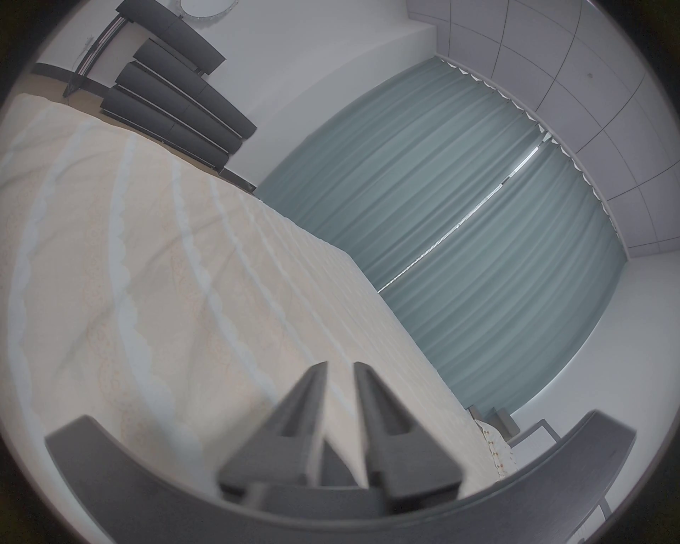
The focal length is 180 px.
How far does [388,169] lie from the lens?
4.624ft

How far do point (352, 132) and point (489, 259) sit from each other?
166.2cm

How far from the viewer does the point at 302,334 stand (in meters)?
0.213

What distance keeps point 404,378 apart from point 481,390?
1424 millimetres

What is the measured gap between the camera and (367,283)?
3.306ft

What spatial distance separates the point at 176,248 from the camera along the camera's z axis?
0.431ft

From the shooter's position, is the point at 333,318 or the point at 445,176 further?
the point at 445,176

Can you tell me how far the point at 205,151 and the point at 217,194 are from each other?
1.541 m

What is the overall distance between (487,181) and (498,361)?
145.4 centimetres

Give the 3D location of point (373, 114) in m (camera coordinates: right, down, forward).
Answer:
(0.349, -1.578, 1.469)

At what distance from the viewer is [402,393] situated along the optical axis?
1.044 ft

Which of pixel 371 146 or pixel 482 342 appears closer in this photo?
pixel 482 342

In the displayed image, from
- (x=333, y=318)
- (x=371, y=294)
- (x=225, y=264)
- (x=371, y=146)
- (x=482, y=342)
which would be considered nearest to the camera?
(x=225, y=264)

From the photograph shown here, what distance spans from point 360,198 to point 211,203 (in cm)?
140.2

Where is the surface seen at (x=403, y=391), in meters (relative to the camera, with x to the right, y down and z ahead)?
(0.138, 0.252, 0.332)

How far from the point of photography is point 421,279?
51.23 inches

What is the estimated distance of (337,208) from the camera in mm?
1539

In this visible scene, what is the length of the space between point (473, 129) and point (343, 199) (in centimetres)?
142.0

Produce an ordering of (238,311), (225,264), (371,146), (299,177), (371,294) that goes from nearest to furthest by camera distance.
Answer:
(238,311), (225,264), (371,294), (371,146), (299,177)

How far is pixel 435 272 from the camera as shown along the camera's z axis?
50.07 inches

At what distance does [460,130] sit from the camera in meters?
1.204

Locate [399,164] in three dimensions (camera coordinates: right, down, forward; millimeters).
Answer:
(519, -908, 1381)

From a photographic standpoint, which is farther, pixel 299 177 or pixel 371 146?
pixel 299 177
